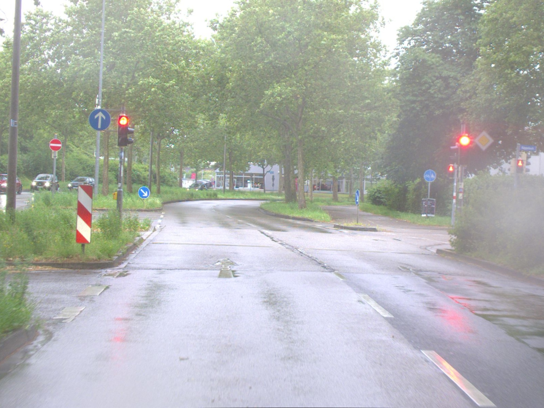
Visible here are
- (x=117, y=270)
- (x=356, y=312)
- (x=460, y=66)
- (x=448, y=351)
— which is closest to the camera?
(x=448, y=351)

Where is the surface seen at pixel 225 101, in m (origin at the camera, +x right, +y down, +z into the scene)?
(-2.66, -5.83, 66.66)

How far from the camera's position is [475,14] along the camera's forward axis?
6846 cm

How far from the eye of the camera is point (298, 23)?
6105 cm

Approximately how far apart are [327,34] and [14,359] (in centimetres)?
5278

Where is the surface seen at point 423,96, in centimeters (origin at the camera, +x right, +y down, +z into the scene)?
(863, -609, 6630)

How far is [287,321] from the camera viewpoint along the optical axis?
513 inches

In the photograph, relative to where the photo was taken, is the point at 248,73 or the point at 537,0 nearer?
the point at 537,0

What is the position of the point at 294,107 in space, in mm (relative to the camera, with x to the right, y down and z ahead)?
(1368, -5898, 71559)

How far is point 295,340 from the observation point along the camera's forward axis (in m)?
11.4

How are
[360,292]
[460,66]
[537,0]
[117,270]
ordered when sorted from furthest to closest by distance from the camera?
1. [460,66]
2. [537,0]
3. [117,270]
4. [360,292]

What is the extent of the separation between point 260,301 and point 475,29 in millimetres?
56952

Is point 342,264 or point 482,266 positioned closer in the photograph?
point 342,264

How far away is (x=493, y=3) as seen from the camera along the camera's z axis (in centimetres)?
7062

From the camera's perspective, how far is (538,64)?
55.9m

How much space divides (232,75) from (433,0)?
44.4 feet

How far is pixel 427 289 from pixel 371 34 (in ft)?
151

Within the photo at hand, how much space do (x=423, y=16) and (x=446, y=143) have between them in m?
8.46

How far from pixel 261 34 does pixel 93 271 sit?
144 ft

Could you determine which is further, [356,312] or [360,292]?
[360,292]

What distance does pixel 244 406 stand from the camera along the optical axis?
8.15 meters

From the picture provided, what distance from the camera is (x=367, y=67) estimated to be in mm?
68408

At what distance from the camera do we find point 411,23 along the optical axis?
231 ft
